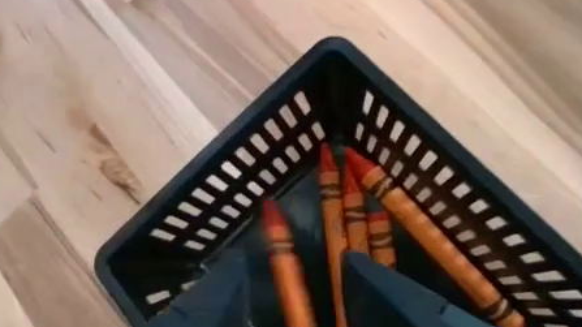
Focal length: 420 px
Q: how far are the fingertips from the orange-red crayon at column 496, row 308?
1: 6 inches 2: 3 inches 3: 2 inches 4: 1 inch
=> 2: 3 inches
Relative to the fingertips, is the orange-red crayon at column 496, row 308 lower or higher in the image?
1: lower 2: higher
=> 1: lower
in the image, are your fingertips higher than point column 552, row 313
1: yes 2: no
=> 1: yes
